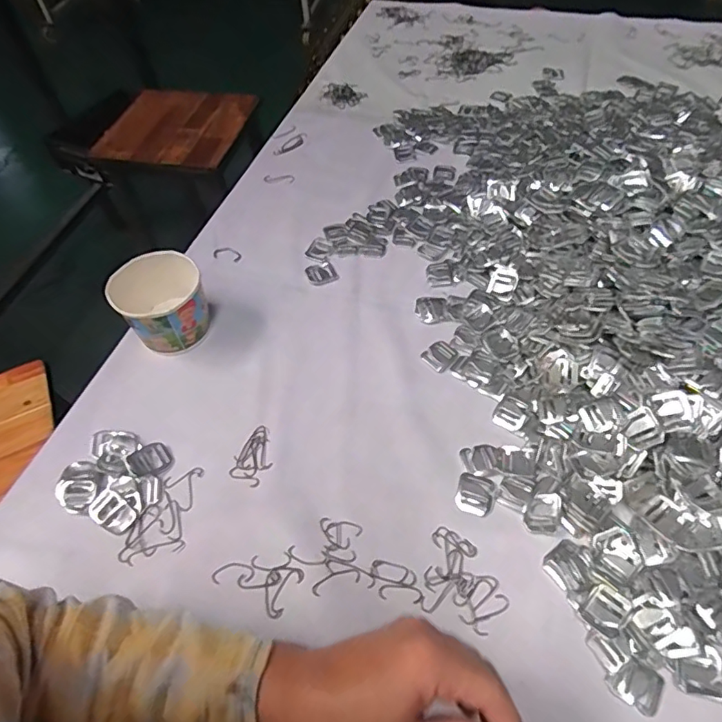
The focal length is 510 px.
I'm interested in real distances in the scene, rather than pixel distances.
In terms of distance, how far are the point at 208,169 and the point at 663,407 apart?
926 millimetres

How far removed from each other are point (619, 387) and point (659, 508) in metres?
0.109

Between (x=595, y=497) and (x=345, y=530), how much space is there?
215 millimetres

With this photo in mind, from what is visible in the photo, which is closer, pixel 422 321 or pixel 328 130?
pixel 422 321

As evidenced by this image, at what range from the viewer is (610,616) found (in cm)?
38.7

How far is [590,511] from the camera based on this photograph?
42.9 cm

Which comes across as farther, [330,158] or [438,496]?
[330,158]

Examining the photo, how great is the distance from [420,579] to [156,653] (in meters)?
0.210

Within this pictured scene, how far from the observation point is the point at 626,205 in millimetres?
585

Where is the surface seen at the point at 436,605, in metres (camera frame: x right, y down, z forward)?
(0.060, 0.194, 0.405)

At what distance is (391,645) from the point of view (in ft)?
0.895

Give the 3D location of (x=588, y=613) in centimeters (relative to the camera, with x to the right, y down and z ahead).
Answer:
(17.5, 19.4, 39.2)

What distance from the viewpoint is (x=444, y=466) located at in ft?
1.539

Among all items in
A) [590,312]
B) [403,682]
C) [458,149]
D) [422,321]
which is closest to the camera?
[403,682]

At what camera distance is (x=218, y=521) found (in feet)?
1.473

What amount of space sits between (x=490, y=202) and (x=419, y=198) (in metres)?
0.096

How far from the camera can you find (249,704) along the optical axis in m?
0.269

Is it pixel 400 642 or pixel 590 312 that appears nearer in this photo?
pixel 400 642

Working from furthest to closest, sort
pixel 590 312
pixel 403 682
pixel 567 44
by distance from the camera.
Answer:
pixel 567 44 → pixel 590 312 → pixel 403 682

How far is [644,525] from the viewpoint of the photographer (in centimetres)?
42.2

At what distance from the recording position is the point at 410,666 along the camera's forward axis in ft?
0.863

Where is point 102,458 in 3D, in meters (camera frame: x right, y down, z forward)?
(-0.242, 0.091, 0.478)

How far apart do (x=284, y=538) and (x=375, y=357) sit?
205 millimetres
